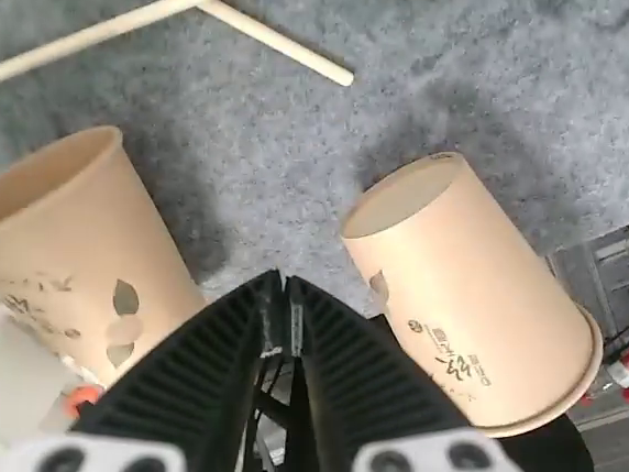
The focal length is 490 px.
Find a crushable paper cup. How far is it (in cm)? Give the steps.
Pixel: (478, 311)
Edges: (378, 183), (561, 413)
Size in pixels = √((561 − 378)² + (413 − 183)²) = 294 px
Real size ≈ 10.3 cm
Depth = focal length × real size / size in pixels = 490 × 10.3 / 294 = 17.2 cm
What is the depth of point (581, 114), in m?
0.195
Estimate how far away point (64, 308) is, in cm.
16.6
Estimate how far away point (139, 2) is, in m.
0.182
